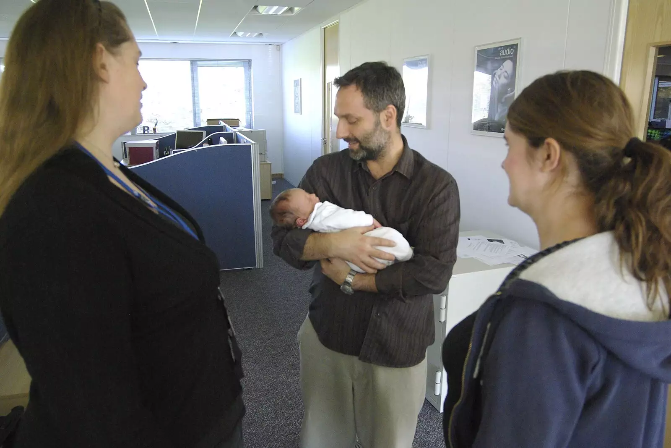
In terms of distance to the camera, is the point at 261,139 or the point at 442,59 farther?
the point at 261,139

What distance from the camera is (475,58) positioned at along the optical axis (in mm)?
3264

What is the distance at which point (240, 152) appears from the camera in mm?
4293

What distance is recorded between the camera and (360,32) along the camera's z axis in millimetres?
5395

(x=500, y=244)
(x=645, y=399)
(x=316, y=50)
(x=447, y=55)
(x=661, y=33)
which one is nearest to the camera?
(x=645, y=399)

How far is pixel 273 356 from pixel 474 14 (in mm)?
2720

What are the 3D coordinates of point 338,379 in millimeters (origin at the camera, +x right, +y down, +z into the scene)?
(9, 530, 1574)

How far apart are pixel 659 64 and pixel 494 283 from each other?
1340 mm

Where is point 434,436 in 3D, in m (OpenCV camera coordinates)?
(0.48, 1.02, 2.22)

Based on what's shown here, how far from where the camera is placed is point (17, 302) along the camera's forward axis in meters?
0.70

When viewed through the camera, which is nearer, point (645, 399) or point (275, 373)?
point (645, 399)

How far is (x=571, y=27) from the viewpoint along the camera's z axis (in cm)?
247

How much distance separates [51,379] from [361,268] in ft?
2.88

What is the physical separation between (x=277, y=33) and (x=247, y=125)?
94.7 inches

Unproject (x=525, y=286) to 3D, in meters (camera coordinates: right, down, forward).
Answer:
(0.31, 0.10, 0.74)

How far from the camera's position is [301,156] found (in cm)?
845

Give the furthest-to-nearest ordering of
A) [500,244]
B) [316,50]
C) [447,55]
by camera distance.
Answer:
1. [316,50]
2. [447,55]
3. [500,244]

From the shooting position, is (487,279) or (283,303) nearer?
(487,279)

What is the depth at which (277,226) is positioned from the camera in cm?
167

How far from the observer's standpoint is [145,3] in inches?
208

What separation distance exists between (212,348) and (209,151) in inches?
136

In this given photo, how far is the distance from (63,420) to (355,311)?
2.90ft

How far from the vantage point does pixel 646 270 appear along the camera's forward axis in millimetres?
720
